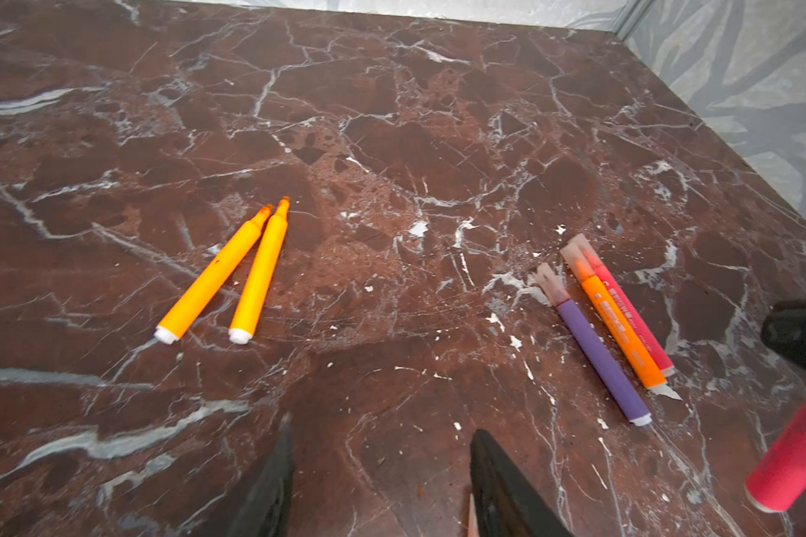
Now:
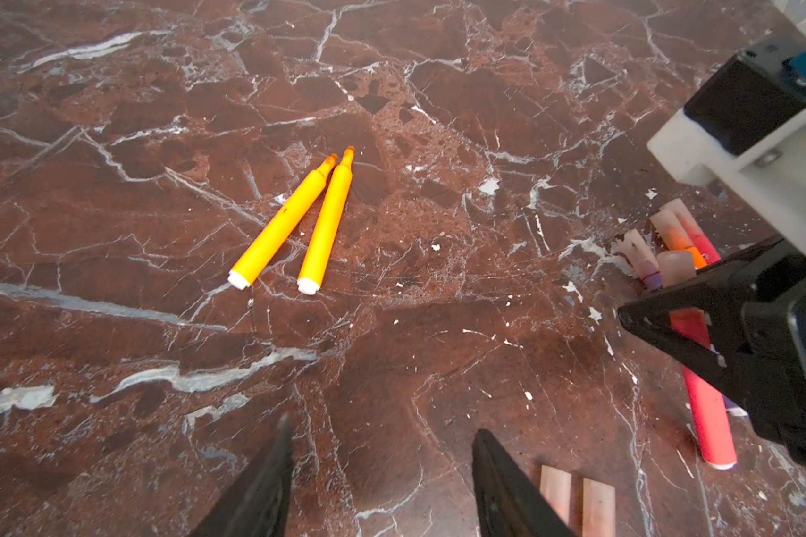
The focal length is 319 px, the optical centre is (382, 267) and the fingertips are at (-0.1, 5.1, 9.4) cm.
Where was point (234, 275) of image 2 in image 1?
[161, 330]
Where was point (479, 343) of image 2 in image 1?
[410, 379]
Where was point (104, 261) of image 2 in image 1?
[16, 324]
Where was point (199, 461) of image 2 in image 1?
[116, 534]
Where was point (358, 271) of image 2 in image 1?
[293, 316]
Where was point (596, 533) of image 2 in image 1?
out of view
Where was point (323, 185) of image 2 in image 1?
[258, 234]
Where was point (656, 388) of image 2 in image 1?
[571, 406]
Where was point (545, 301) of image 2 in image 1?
[471, 333]
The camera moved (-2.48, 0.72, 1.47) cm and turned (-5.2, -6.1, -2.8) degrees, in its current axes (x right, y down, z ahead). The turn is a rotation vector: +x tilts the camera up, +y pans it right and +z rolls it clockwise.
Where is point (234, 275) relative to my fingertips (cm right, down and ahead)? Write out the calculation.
Same point in image 1: (161, 330)
Lens distortion: small
With the camera's turn undone = (161, 330) rotated by (5.2, 6.1, 2.8) degrees = (208, 288)
Shift in x = 208 - 234 = -26 px
Pixels from centre = 208 - 382 = -174 px
Depth = (focal length × move right - pixels from centre × move ahead) / shift = (319 × (-2.48) - (-174) × 1.47) / (-26) = (-791.12 - (-255.78)) / (-26) = -535.34 / (-26) = 20.6 cm
Right of the camera = (x - centre x) × depth / focal length = (234 - 382) × 20.6 / 319 = -9.6 cm
Down from the camera = (y - centre y) × depth / focal length = (275 - 267) × 20.6 / 319 = 0.5 cm
Offset = (right, down, depth) - fingertips = (-9.6, 0.5, 20.6) - (-0.1, 5.1, 9.4) = (-9.5, -4.6, 11.2) cm
Would the fingertips close on that exact spot? no
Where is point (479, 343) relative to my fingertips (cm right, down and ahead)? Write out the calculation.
Same point in image 1: (410, 379)
Lens distortion: small
With the camera's turn undone = (410, 379) rotated by (5.2, 6.1, 2.8) degrees = (439, 351)
Shift in x = 439 - 479 = -40 px
Pixels from centre = 439 - 382 = 57 px
Depth = (focal length × move right - pixels from centre × move ahead) / shift = (319 × (-2.48) - 57 × 1.47) / (-40) = (-791.12 - 83.79) / (-40) = -874.91 / (-40) = 21.9 cm
Right of the camera ≈ 6.6 cm
Down from the camera ≈ 4.9 cm
Offset = (right, down, depth) - fingertips = (6.6, 4.9, 21.9) - (-0.1, 5.1, 9.4) = (6.7, -0.2, 12.5) cm
Would the fingertips close on that exact spot? no
